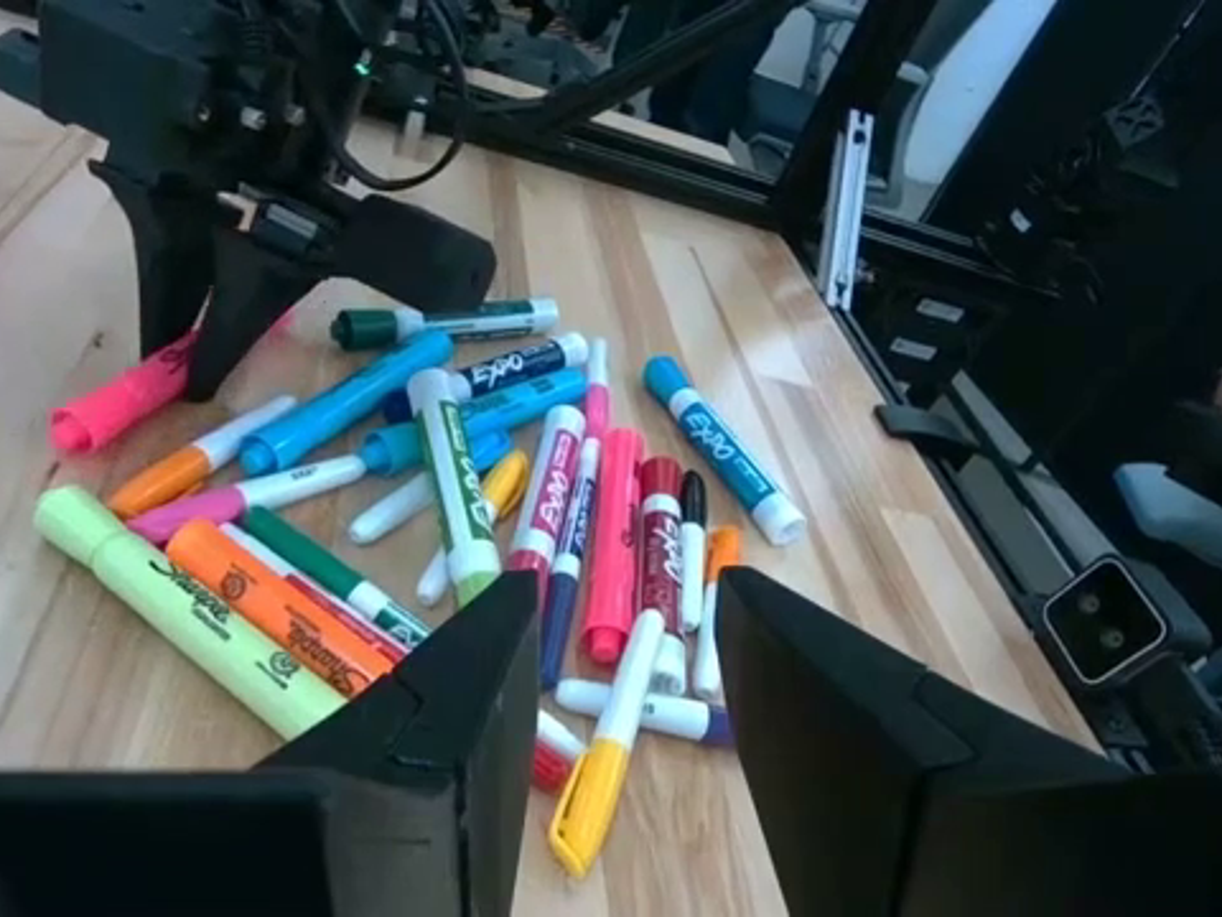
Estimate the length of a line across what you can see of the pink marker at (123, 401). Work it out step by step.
Actual size: about 5.3 cm
Endpoints: (55, 442), (187, 365)
Apparent size = sqrt((187 - 55)^2 + (442 - 365)^2) = 153 px
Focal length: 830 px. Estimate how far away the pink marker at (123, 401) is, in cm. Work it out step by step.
Distance = focal length * actual size / apparent size = 830 * 5.3 / 153 = 28.8 cm
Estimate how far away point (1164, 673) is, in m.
0.331
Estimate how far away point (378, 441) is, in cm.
31.6
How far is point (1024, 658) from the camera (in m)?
0.368
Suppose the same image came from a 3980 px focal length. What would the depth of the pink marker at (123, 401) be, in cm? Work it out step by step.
Distance = focal length * actual size / apparent size = 3980 * 5.3 / 153 = 137.9 cm
